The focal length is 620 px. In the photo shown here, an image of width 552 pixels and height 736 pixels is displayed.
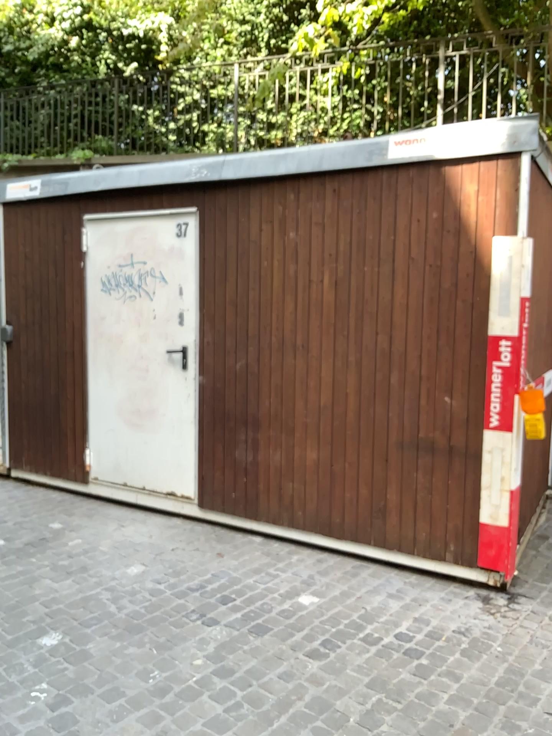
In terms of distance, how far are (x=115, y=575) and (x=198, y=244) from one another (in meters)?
2.13

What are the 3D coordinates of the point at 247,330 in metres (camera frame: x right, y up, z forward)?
(-0.19, 0.23, 4.00)

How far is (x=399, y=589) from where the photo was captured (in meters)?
3.33

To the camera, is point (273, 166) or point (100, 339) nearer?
point (273, 166)

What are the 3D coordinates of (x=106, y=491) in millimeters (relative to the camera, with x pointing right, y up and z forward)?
(-1313, -967, 4738)

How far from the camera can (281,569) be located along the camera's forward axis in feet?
11.7

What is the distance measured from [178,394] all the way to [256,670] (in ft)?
7.00

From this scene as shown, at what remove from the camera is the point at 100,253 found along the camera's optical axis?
4633mm

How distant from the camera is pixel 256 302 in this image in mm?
3955

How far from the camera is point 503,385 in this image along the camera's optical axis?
3.18 metres

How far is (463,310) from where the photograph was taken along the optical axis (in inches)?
130

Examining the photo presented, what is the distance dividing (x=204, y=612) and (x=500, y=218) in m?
2.49

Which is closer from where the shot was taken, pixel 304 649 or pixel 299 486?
pixel 304 649

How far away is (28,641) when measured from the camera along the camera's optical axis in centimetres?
276

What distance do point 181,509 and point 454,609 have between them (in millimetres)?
2046

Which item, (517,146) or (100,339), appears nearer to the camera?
(517,146)

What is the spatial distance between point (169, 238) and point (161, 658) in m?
2.69

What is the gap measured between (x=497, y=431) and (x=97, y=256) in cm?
312

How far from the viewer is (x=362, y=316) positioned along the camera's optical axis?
3.60 m

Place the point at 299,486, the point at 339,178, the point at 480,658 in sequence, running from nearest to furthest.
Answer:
the point at 480,658
the point at 339,178
the point at 299,486

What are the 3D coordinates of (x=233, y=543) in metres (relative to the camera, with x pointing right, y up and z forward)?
(-0.28, -1.14, 3.95)

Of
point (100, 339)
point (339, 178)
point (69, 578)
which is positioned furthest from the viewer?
point (100, 339)

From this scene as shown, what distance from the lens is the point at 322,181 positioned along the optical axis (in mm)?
3660
